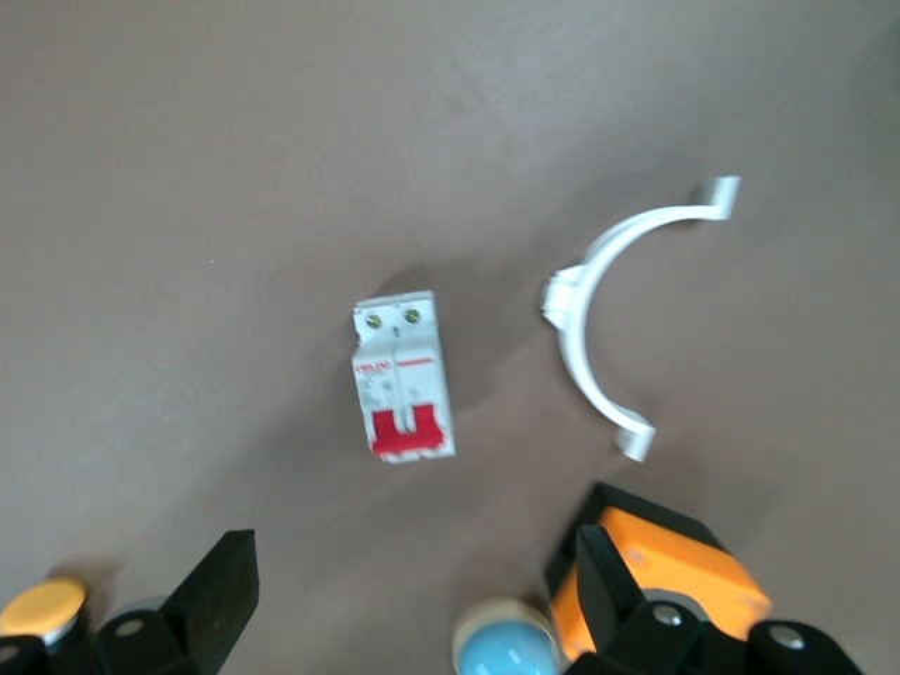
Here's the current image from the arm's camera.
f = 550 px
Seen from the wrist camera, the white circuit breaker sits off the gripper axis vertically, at 4.3 cm up.
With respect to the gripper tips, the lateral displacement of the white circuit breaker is 1.1 cm to the left.
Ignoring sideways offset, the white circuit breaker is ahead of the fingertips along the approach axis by 6.8 cm.
